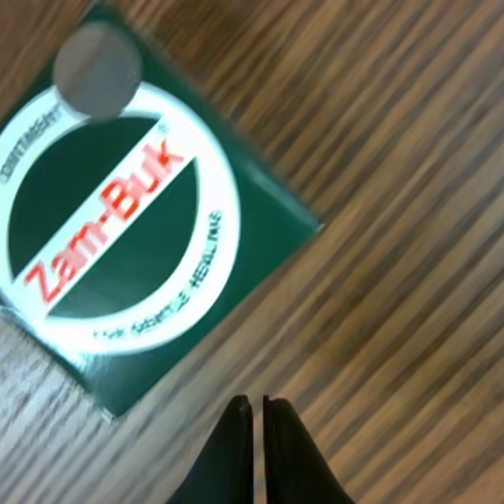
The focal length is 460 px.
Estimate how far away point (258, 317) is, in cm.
11.8
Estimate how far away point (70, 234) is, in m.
0.09
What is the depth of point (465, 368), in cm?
11.3
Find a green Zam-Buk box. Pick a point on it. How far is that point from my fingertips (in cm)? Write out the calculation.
Where the fingertips would meet: pixel (267, 416), depth ≈ 9.5 cm
Green Zam-Buk box: pixel (115, 223), depth ≈ 9.2 cm
Forward = object depth - fingertip depth = 9.2 - 9.5 = -0.3 cm
Right of the fingertips ≈ -3.1 cm
Down from the fingertips ≈ -4.0 cm
Straight-line distance = √(forward² + right² + down²) = √((-0.3)² + (-3.1)² + (-4.0)²) = 5.1 cm
